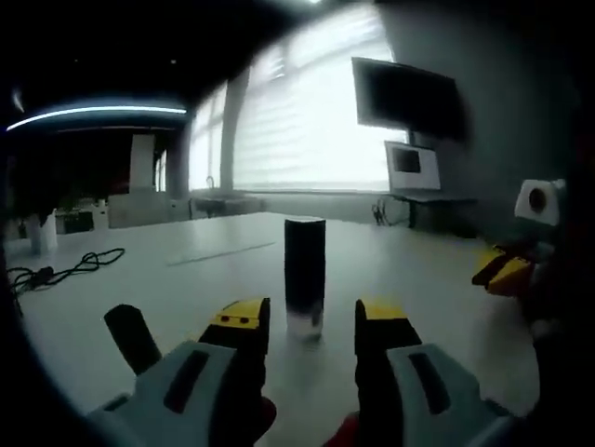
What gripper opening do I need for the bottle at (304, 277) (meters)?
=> Around 0.036 meters.
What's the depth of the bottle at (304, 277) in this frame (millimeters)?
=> Around 164 millimeters.
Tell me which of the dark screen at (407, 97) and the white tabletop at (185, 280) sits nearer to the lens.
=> The white tabletop.
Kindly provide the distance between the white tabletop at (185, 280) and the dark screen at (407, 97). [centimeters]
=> Around 101.5 centimeters.
